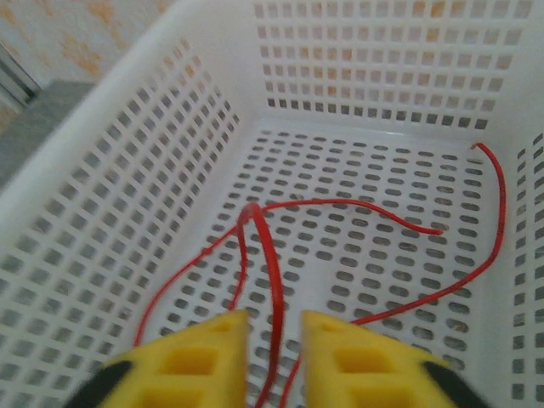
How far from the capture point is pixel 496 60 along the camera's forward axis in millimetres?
195

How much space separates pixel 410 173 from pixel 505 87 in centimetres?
7.5

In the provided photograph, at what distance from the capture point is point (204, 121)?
24.4 cm

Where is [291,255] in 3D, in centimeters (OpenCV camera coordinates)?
(1.0, 3.5, 21.4)

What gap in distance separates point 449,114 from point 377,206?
0.271ft

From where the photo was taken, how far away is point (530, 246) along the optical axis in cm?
16.7

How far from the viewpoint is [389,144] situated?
0.246 m

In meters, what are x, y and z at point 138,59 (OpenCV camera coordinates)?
(-0.082, -0.085, 0.198)

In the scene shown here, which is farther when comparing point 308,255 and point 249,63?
point 249,63

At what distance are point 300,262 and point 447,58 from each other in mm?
158

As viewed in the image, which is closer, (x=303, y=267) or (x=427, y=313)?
(x=427, y=313)

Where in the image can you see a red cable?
(340,201)

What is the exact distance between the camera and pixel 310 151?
258mm

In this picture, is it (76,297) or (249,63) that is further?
(249,63)

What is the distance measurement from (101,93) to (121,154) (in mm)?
34

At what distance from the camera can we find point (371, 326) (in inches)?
7.13

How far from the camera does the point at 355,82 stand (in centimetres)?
24.0

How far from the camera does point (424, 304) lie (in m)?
0.182
